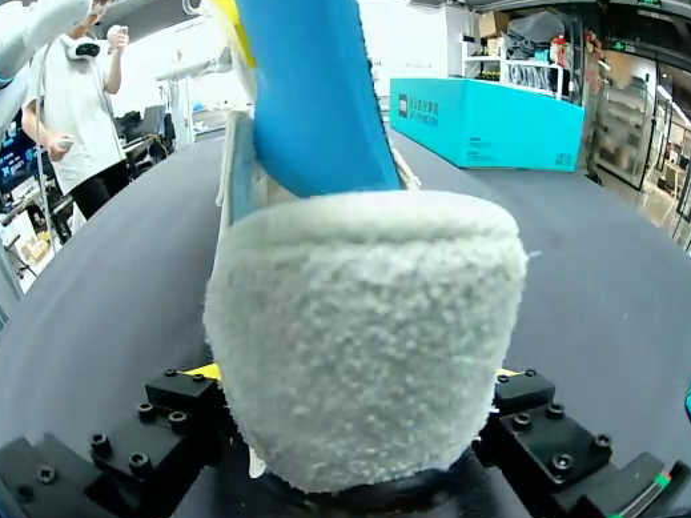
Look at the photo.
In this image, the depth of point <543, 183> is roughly 0.348 m.
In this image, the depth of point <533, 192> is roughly 0.315 m.
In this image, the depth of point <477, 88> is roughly 0.312 m.
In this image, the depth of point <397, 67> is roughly 3.306 m.
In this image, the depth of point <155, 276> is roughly 0.207 m.
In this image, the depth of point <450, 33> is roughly 3.257 m.
